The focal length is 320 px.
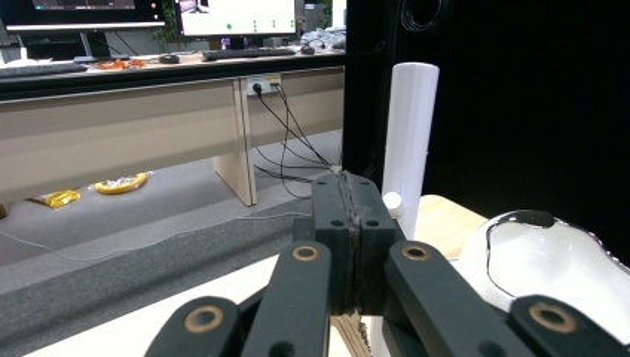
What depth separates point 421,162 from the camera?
159mm

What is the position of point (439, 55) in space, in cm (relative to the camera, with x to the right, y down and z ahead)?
(40.4, -40.2, 104.9)

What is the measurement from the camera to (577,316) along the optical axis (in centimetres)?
5.4

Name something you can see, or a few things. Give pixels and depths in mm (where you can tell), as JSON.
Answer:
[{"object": "small white peg", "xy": [391, 203]}, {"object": "post", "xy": [409, 127], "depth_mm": 150}]

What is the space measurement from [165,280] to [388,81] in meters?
1.179

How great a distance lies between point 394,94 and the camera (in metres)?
0.150

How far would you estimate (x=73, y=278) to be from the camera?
1.311m

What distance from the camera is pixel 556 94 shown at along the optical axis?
2.604 ft

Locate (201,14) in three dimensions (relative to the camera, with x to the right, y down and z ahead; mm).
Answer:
(-558, -807, 1572)

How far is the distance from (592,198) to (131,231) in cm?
179.8

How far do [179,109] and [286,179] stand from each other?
2.764 ft

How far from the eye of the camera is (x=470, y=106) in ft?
3.269

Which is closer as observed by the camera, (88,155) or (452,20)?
(452,20)

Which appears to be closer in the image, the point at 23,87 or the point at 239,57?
the point at 23,87

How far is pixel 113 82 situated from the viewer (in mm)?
803

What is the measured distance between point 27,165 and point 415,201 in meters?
1.494

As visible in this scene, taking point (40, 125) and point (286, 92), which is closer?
point (40, 125)

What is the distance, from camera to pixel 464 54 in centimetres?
97.6
